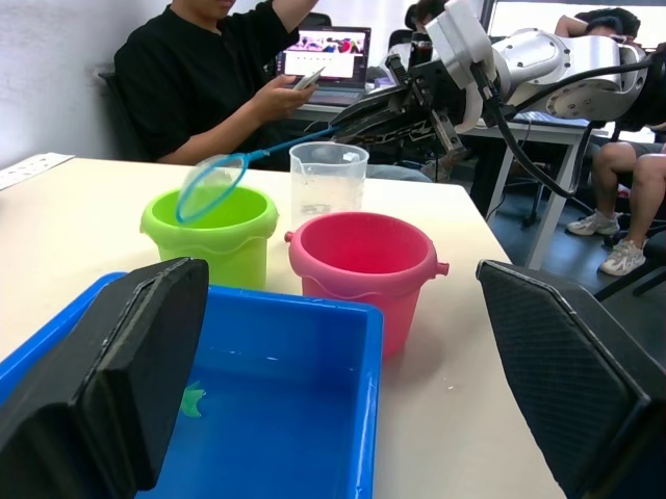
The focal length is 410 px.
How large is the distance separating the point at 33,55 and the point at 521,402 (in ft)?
2.980

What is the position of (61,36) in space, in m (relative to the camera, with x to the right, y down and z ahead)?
(-0.499, -0.390, 0.756)

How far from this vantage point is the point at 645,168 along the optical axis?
1.560m

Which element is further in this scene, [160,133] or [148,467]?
[160,133]

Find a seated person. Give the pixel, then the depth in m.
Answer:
[234,83], 0.952 m

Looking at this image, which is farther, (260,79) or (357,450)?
(260,79)

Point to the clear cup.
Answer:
(327, 180)

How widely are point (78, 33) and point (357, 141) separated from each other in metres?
0.765

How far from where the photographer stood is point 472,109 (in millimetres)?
297

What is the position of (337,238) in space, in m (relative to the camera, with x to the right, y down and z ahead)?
(0.005, -0.007, 0.333)

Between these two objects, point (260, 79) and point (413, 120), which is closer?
point (413, 120)

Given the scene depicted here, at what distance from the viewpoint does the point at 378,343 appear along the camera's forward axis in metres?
0.227

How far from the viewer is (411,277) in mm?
274

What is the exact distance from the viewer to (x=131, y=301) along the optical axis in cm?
6.8

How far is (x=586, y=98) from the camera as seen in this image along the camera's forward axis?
1.060 ft

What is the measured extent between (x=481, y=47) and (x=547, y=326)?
9.27 inches

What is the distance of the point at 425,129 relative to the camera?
0.312 meters

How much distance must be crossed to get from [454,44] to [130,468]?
0.275 meters

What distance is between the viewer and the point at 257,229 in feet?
1.075
